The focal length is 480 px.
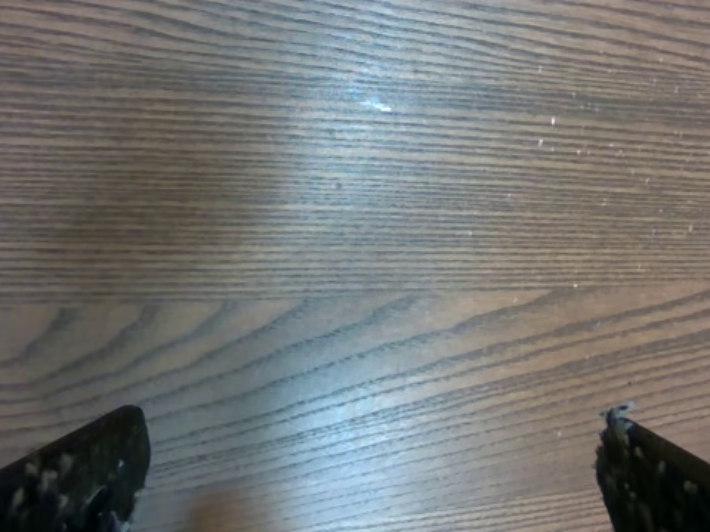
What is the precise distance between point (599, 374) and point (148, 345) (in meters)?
0.221

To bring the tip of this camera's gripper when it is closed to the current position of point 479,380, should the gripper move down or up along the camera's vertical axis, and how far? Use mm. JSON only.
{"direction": "down", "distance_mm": 23}

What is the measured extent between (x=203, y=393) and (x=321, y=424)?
0.055 meters

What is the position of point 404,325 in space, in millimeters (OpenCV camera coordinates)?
(23, 27, 220)

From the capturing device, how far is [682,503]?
0.222ft

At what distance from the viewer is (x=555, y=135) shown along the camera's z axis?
21.0cm

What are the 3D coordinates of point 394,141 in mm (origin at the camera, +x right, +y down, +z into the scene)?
(17, -52, 199)

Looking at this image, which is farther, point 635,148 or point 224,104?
point 635,148

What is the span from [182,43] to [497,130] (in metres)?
0.130

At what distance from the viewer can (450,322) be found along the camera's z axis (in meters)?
0.224

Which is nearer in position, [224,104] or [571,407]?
[224,104]

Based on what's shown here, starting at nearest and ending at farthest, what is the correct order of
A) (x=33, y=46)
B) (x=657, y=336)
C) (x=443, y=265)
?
1. (x=33, y=46)
2. (x=443, y=265)
3. (x=657, y=336)

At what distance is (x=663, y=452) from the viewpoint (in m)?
0.073

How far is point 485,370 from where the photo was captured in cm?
23.4

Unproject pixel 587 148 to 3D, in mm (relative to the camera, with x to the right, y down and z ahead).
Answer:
(107, -54, 215)

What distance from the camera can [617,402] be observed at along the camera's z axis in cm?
25.4

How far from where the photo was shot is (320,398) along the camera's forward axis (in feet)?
0.728

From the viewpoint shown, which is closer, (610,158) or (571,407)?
(610,158)

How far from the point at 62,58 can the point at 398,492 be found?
0.776 feet

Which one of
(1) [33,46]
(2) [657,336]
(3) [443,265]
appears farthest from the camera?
(2) [657,336]

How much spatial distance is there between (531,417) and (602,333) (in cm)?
5.7

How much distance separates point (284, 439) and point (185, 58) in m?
0.166

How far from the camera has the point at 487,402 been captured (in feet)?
0.783

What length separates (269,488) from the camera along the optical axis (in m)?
0.229

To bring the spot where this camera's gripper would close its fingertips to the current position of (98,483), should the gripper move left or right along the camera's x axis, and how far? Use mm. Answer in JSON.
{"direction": "left", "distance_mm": 47}

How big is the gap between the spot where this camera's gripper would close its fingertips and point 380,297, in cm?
12.2

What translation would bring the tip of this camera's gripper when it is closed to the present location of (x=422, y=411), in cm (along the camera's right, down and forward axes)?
(2.9, 3.7, 13.8)
